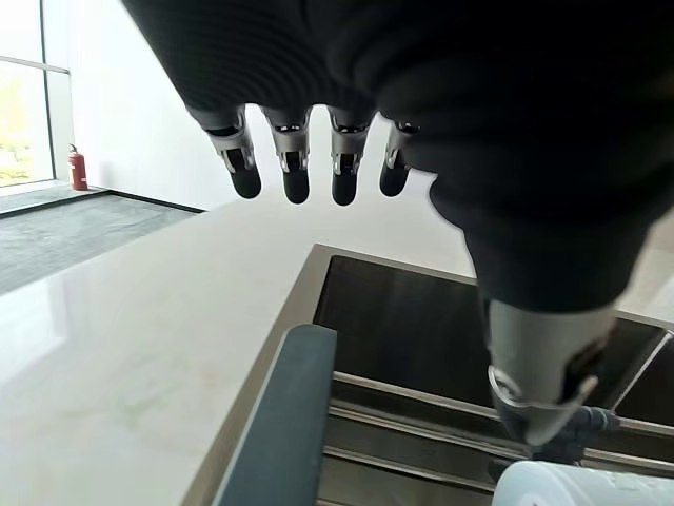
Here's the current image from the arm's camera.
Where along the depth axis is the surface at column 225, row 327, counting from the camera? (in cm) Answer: 21.2
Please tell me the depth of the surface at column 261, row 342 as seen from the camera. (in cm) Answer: 20.7
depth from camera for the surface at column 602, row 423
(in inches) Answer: 7.9
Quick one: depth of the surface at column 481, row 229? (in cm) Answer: 6.0
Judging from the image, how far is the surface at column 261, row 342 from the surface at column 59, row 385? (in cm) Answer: 9.7
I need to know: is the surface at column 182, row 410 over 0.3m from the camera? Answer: No
